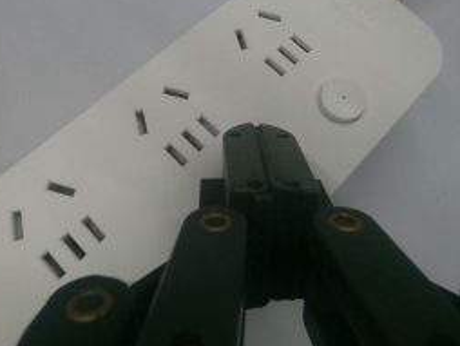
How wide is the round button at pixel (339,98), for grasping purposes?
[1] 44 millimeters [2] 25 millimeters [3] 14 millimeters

3

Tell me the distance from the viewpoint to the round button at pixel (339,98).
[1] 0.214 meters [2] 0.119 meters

2

